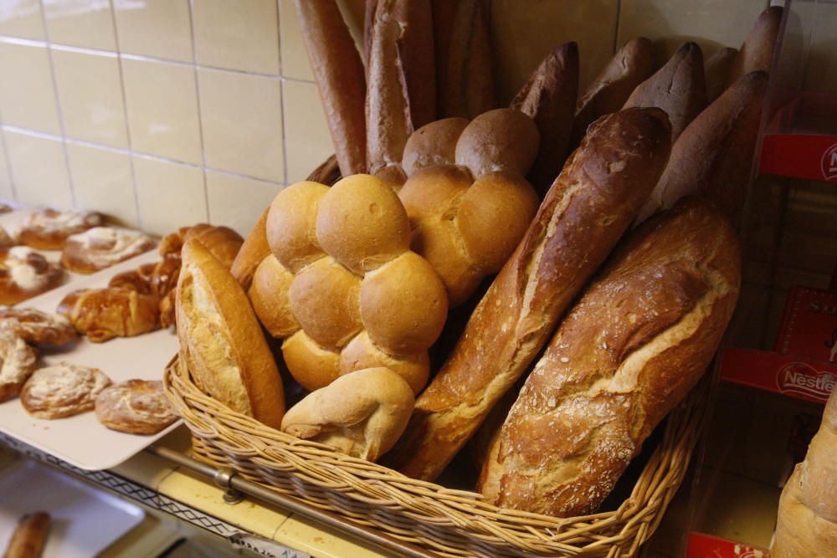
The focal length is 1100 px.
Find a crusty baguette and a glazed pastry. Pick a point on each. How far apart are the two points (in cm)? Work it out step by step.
Crusty baguette: at (537, 284), depth ≈ 86.8 cm
Glazed pastry: at (110, 313), depth ≈ 123.8 cm
Gap in the image plane ≈ 44.2 cm
Depth gap = 123.8 - 86.8 = 37.0 cm
Distance = √(gap in the image plane² + depth gap²) = √(44.2² + 37.0²) = 57.6 cm
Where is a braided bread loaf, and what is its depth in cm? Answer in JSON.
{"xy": [347, 284], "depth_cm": 93.3}
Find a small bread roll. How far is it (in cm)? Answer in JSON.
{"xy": [354, 413], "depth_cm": 88.8}
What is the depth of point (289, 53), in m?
1.231
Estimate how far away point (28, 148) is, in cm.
157.1
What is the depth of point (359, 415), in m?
0.889
